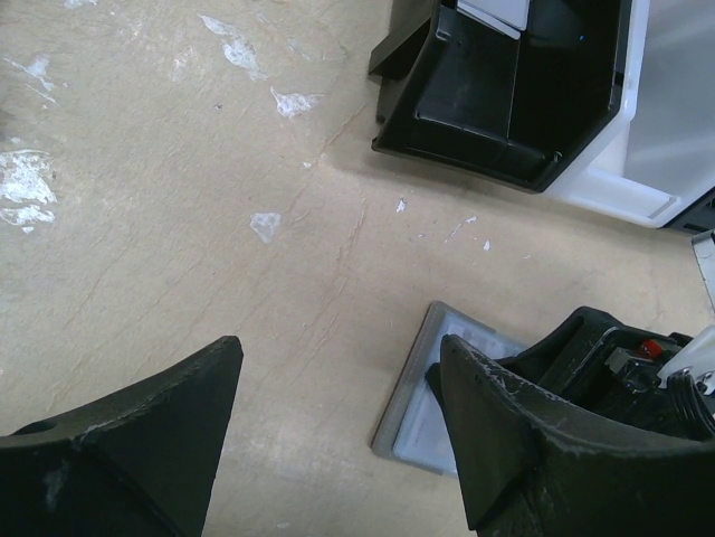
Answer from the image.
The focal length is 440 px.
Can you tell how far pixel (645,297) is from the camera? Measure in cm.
Looks like 36.9 cm.
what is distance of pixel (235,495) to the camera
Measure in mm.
About 240 mm from the camera.
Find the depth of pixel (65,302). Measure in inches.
It's 8.0 in away.
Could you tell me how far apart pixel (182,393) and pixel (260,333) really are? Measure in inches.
Around 5.7 in, point to point.
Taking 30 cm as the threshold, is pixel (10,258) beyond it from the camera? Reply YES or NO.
NO
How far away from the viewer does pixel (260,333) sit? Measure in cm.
About 24.1 cm from the camera.
